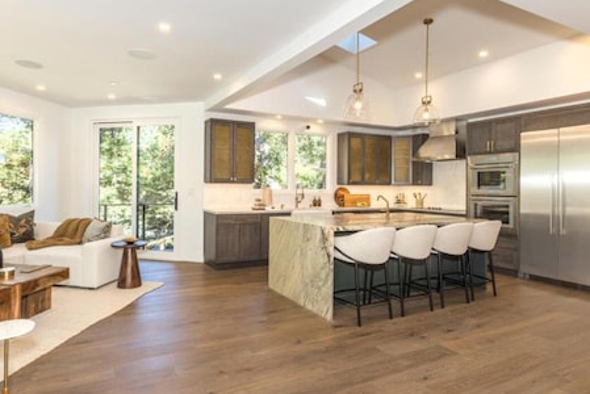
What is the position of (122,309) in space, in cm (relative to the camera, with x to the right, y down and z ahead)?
(-186, 121, 376)

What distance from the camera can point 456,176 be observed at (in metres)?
7.40

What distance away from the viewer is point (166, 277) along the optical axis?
5.18 m

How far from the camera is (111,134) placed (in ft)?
21.3

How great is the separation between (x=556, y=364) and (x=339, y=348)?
1.59 meters

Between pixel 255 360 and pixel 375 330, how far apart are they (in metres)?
1.27

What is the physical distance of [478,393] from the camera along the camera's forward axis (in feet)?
8.51

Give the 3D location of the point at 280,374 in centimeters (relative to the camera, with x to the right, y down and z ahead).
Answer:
(-12, 126, 263)

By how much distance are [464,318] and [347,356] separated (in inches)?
64.9

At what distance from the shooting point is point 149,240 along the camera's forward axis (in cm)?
648

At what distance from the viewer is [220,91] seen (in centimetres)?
556

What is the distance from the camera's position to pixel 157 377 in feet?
8.17

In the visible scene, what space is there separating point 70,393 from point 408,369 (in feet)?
7.68

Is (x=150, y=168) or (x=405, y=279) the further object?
(x=150, y=168)

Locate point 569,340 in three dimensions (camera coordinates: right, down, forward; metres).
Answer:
(2.34, 1.24, 3.57)

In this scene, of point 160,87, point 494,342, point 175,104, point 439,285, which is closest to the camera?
point 494,342

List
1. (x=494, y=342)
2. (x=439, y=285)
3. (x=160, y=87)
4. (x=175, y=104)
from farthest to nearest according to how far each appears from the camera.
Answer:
(x=175, y=104) → (x=160, y=87) → (x=439, y=285) → (x=494, y=342)

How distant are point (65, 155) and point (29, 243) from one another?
7.98 feet

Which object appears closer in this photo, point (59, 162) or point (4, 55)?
point (4, 55)

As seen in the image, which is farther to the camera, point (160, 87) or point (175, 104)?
point (175, 104)

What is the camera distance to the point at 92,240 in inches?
182

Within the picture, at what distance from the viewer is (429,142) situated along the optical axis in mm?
7062

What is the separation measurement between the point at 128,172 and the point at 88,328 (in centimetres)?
384
